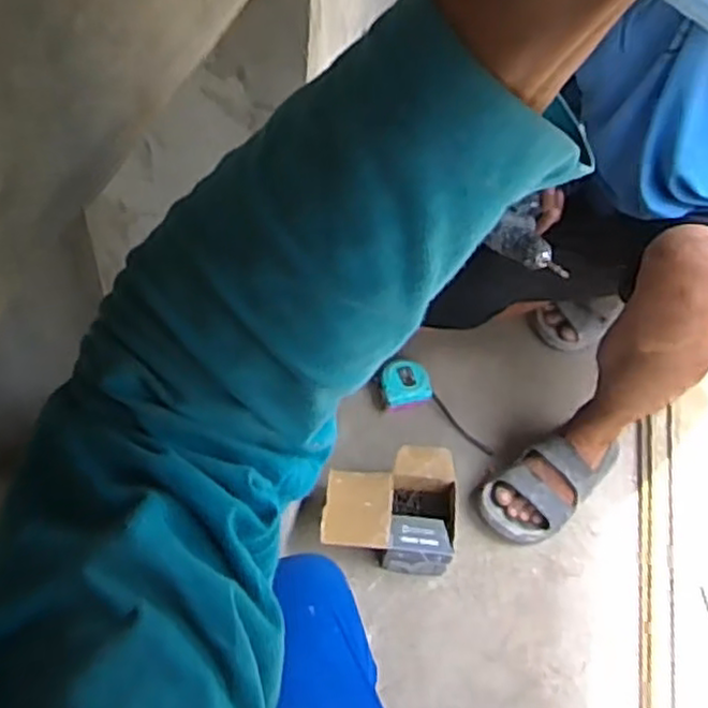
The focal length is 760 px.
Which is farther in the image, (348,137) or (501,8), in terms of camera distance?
(348,137)

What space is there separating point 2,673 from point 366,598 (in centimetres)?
87.5

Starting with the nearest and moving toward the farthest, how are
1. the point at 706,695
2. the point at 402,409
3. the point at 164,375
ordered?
the point at 164,375
the point at 706,695
the point at 402,409

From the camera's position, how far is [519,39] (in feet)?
0.530

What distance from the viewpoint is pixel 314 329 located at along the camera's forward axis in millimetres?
230

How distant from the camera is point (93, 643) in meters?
0.213

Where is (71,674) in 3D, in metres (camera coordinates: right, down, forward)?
(-0.078, 0.089, 0.209)

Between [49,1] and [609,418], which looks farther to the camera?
[609,418]

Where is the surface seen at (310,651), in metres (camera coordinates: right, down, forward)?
(-0.042, 0.289, 0.734)

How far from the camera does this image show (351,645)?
775 mm

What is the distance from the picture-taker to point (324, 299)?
0.223m

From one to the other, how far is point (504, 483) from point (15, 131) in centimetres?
102.1

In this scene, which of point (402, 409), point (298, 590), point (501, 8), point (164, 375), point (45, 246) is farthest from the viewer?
point (402, 409)

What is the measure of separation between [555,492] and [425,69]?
103.4 centimetres

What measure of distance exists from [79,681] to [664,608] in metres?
1.051

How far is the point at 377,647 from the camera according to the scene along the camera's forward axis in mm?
1006

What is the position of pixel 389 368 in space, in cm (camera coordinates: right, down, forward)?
(5.9, 2.4, 123.5)

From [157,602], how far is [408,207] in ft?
0.444

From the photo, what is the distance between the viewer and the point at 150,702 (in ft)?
0.693

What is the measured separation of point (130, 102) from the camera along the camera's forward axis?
0.808ft

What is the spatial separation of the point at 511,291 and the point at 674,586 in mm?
491

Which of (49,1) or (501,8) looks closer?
(501,8)

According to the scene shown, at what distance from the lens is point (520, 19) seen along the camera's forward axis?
0.157 meters
